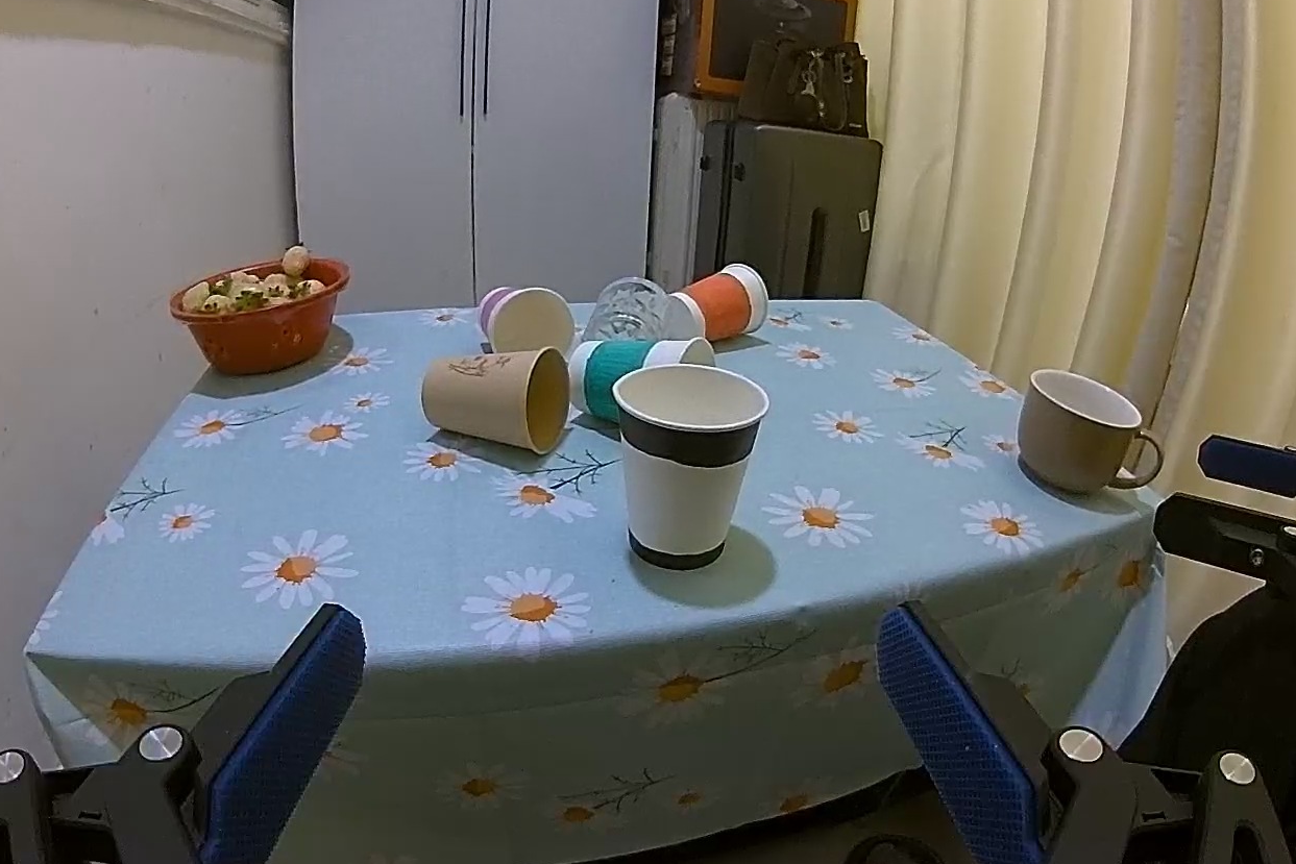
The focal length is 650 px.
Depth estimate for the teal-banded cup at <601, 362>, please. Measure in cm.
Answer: 45.3 centimeters
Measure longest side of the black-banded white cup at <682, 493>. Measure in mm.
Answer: 106 millimeters
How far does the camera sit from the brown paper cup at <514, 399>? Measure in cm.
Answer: 39.9 centimeters
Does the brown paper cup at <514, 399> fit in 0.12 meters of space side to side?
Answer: yes
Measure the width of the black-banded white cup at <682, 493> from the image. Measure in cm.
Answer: 6.1 centimeters
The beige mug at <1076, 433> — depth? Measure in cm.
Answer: 38.0 centimeters
